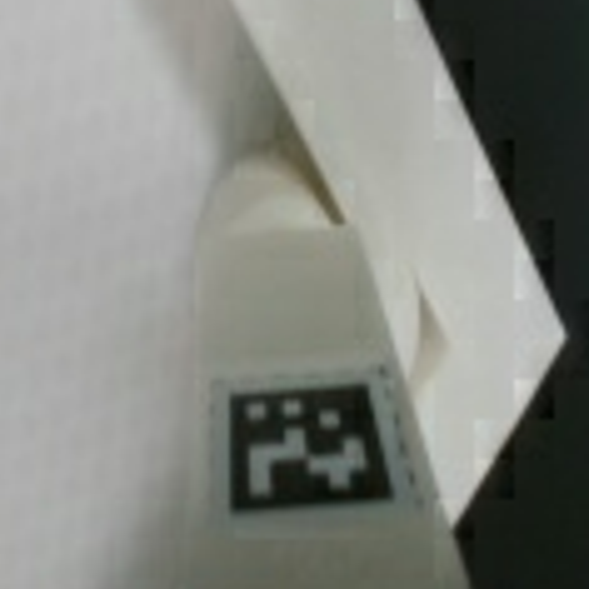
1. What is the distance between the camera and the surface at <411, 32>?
6.3 in
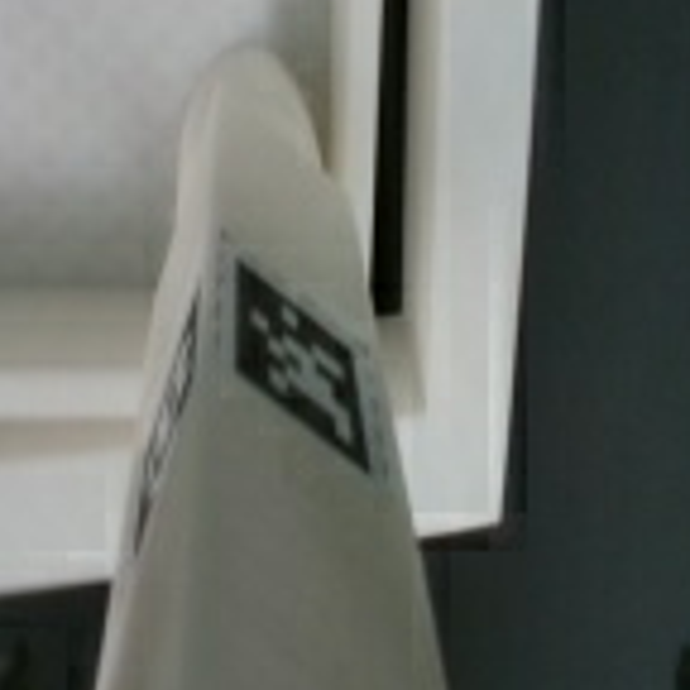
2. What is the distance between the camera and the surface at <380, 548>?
3.7 in
